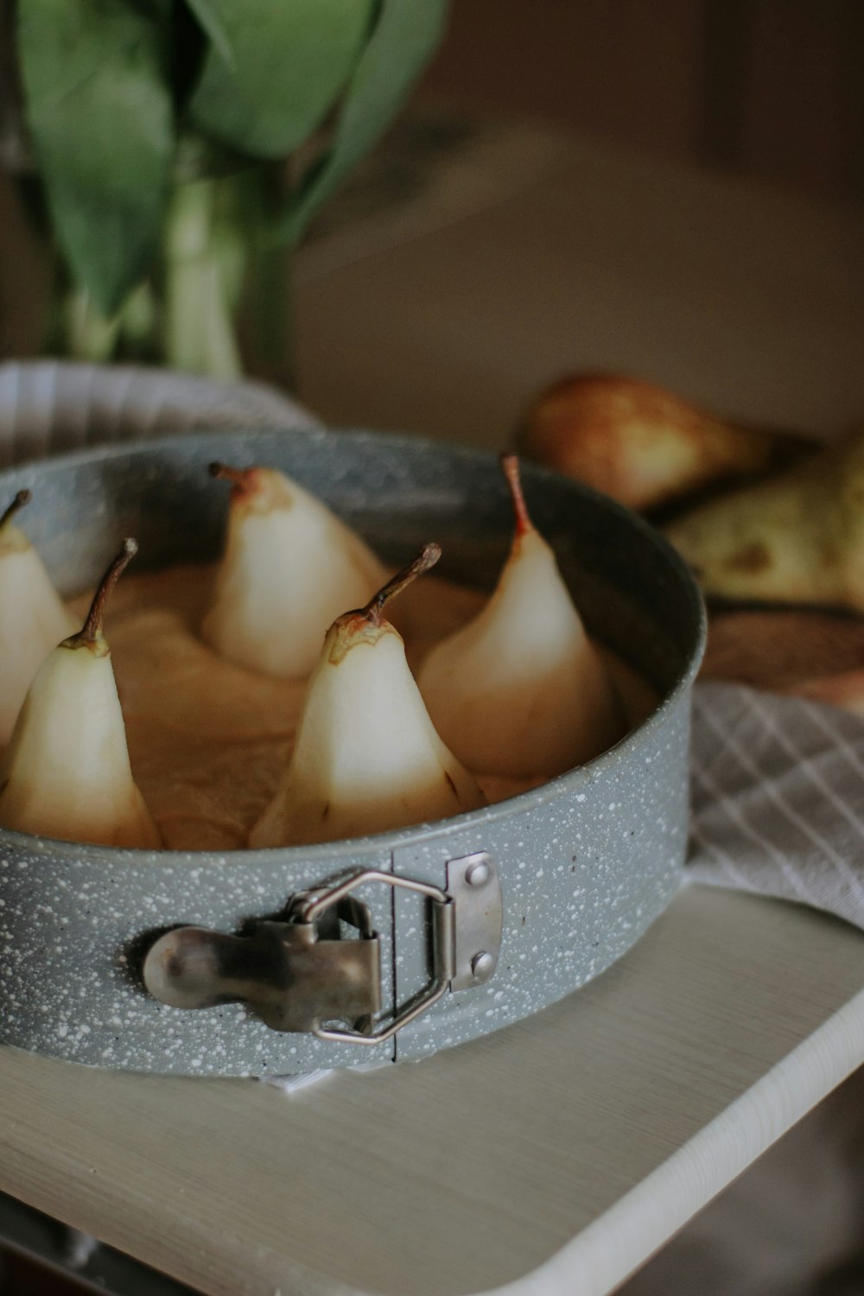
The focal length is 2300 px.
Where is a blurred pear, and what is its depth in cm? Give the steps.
Pixel: (643, 440)
Opposite edges: (526, 422), (803, 453)
Span in the image = √((803 - 526)² + (453 - 422)²) = 279 px
Actual span ≈ 9.6 cm
Depth = focal length × actual span / span in the image = 2300 × 9.6 / 279 = 79.1 cm
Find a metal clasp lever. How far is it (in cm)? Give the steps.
Pixel: (332, 962)
Opposite edges: (148, 987), (500, 925)
Span in the image = √((500 - 148)² + (987 - 925)²) = 357 px
Actual span ≈ 8.3 cm
Depth = focal length × actual span / span in the image = 2300 × 8.3 / 357 = 53.5 cm
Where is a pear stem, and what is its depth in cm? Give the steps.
Pixel: (104, 596)
Opposite edges: (73, 647), (131, 536)
Span in the image = √((131 - 73)² + (647 - 536)²) = 125 px
Actual span ≈ 3.0 cm
Depth = focal length × actual span / span in the image = 2300 × 3.0 / 125 = 55.2 cm
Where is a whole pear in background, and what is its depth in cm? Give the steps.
Pixel: (524, 670)
Opposite edges: (513, 455), (526, 777)
Span in the image = √((526 - 513)² + (777 - 455)²) = 322 px
Actual span ≈ 8.7 cm
Depth = focal length × actual span / span in the image = 2300 × 8.7 / 322 = 62.1 cm
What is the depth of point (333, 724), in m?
0.560
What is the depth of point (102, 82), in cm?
76.7
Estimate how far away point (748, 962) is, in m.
0.611
